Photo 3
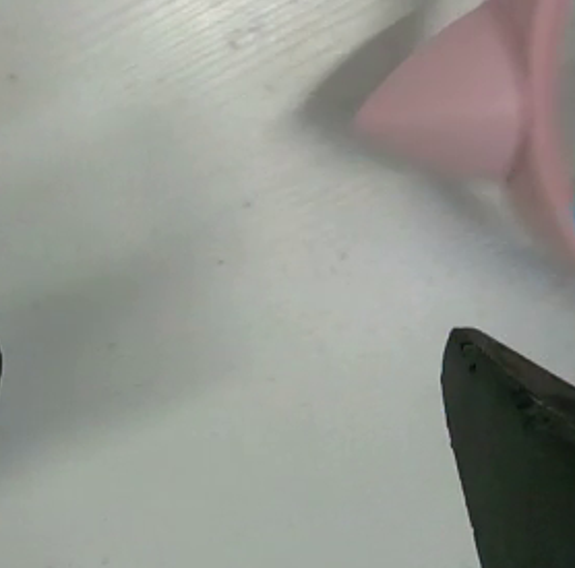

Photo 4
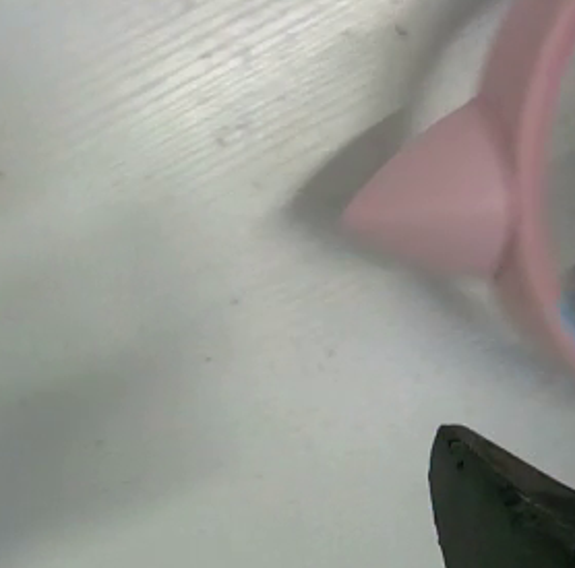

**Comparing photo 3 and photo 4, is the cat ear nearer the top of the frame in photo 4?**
no

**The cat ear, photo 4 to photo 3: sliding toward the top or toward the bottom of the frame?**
toward the top

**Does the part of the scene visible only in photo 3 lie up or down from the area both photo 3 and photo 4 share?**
down

